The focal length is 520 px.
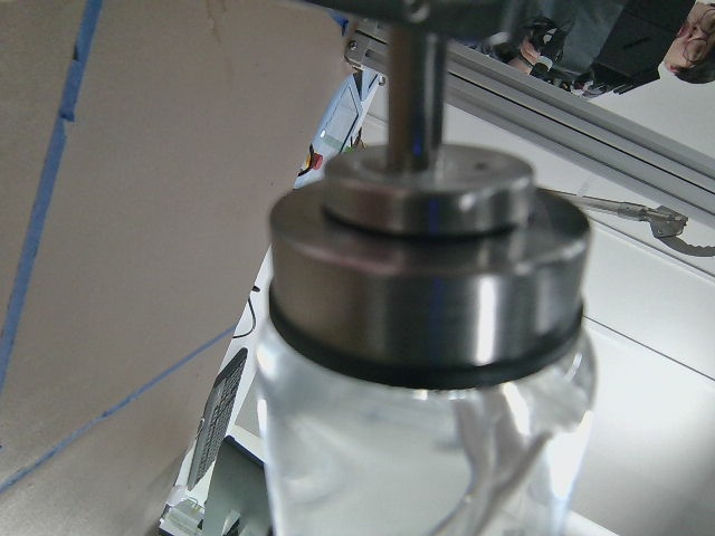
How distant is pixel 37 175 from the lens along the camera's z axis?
25.4cm

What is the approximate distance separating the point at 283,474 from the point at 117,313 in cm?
19.9

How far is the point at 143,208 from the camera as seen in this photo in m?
0.356

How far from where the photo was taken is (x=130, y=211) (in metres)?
0.343

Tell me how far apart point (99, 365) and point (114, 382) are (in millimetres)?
43

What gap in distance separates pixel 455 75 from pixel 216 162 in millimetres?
285

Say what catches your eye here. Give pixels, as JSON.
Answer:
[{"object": "silver cap", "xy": [430, 280]}]

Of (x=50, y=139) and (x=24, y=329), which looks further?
(x=24, y=329)

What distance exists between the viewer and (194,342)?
0.585 metres

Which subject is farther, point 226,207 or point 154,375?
point 154,375

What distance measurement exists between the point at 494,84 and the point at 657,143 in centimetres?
18.1

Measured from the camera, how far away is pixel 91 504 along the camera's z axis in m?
0.521

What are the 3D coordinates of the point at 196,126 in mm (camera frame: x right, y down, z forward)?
(-117, -100, 371)

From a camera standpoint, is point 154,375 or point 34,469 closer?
point 34,469

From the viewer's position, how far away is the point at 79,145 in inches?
10.67

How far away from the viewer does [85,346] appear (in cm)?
37.0

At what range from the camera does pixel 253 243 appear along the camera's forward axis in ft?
2.004

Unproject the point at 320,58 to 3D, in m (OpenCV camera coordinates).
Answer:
(-0.040, -0.213, 0.530)
